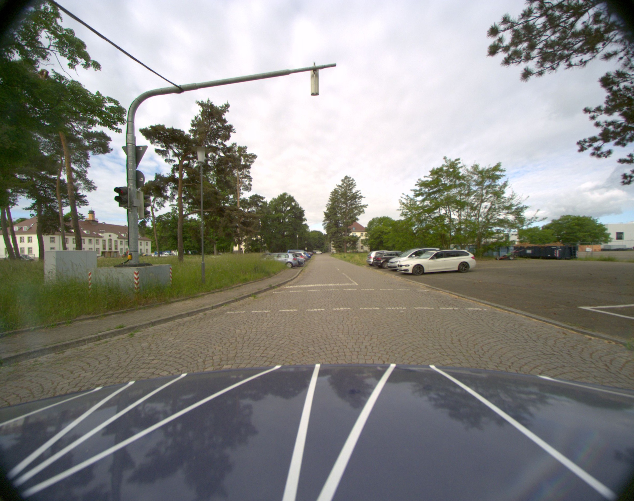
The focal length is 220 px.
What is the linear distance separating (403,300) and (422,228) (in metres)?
16.6

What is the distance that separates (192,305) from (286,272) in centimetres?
996

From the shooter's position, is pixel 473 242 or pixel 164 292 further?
pixel 473 242

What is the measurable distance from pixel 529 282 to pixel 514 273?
323cm

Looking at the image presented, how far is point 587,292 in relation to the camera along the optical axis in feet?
25.3

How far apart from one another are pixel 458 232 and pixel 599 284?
15.7 metres

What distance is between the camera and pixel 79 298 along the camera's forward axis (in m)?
5.53

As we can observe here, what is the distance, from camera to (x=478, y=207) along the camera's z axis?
864 inches

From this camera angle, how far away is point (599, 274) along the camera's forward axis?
11214mm

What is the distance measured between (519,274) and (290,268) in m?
15.8

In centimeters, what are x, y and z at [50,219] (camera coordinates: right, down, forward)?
(-4362, -552, 3623)

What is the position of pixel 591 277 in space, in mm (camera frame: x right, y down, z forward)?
(12696, 1129, 10352)

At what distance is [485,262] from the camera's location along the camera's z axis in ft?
70.4

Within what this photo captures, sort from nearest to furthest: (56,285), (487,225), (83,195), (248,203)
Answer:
(56,285) → (487,225) → (83,195) → (248,203)

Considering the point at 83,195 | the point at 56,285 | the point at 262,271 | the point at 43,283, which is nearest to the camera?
the point at 43,283

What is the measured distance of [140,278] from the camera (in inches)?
246

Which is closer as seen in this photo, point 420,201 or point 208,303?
point 208,303

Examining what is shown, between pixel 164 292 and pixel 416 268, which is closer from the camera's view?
pixel 164 292

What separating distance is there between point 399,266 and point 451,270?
2.92 m

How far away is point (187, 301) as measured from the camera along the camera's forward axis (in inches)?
283

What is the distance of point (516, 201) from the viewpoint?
2243 centimetres

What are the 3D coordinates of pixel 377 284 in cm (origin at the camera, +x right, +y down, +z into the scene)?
(299, 157, 1121)

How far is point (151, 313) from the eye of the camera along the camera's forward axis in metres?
6.15
